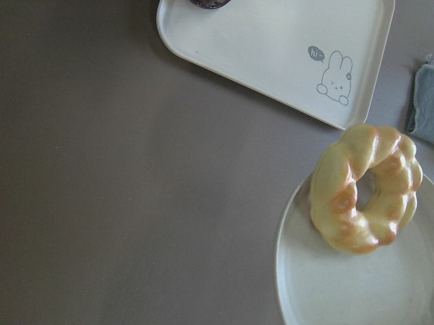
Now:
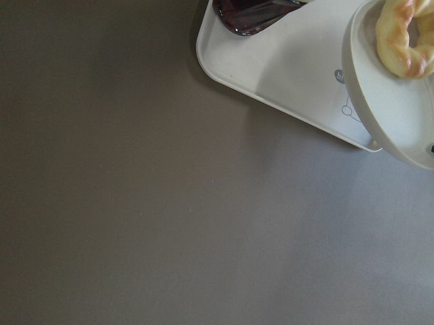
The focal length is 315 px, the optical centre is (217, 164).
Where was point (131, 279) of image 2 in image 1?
[95, 266]
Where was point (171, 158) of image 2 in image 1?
[133, 139]
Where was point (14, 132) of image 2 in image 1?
out of view
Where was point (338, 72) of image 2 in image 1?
[312, 48]
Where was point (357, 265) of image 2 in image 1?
hidden
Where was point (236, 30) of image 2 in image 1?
[199, 3]
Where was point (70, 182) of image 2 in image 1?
[22, 164]
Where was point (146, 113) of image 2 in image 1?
[104, 91]
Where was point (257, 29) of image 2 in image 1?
[221, 2]
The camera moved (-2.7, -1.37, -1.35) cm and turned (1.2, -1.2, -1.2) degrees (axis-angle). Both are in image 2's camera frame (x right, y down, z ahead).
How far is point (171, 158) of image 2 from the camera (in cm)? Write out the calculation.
Match in image 1: (133, 139)
Lens distortion: small
With the camera's turn undone = (133, 139) rotated by (-1.2, 1.2, 1.2) degrees = (141, 144)
Parallax in x = 141 - 171 = -30 px
Pixels from centre = 141 - 217 = -76 px
Depth = (focal length × move right - pixels from centre × move ahead) / parallax = (315 × (-2.7) - (-76) × (-1.35)) / (-30) = (-850.5 - 102.6) / (-30) = -953.1 / (-30) = 31.8 cm
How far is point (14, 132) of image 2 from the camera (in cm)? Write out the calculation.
Match in image 1: out of view, so can't triangulate
Depth by eye ≈ 26.1 cm
